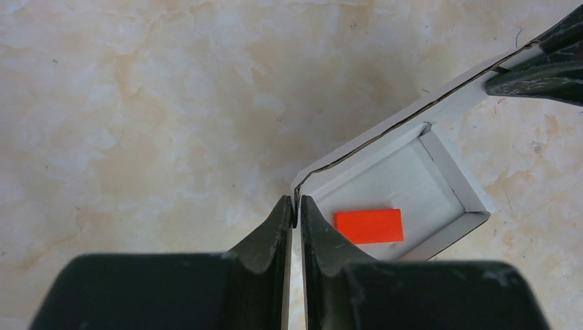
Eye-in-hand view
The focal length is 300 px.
> Compute the depth of pixel <101, 201> in camera coordinates. Round it.
Looks like 22 cm.
> How far does pixel <29, 130> sit from pixel <300, 214>? Round it.
It's about 22 cm.
> What's the camera's distance to pixel <29, 130>? Round it.
Somewhere near 21 cm.
> Straight-line distance, pixel <470, 227> to pixel <255, 119>? Round it.
~19 cm
> Which of these two is further from the camera: pixel <298, 302>, pixel <470, 227>?
Pixel <470, 227> is further.
> Which is closer to the camera if you compare pixel <255, 119> and pixel <300, 214>?
Looks like pixel <300, 214>.
> How far are pixel <298, 302> and pixel <101, 201> from each other? Round it.
19 cm or so.
> Find the depth of pixel <344, 51>. Round it.
Depth: 25 cm.
